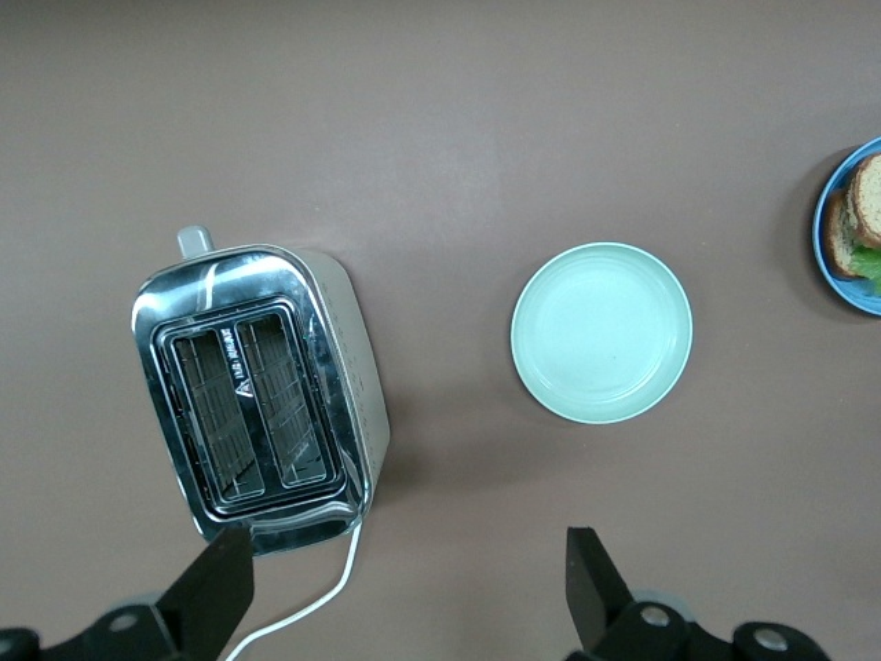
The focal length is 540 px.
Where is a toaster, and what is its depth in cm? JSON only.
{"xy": [252, 340], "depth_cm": 42.2}
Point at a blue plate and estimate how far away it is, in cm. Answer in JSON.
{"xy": [600, 327], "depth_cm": 59.1}
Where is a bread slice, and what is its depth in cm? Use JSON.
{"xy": [840, 223], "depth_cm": 57.0}
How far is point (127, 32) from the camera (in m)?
0.55
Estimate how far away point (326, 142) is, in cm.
56.7
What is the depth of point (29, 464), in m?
0.61
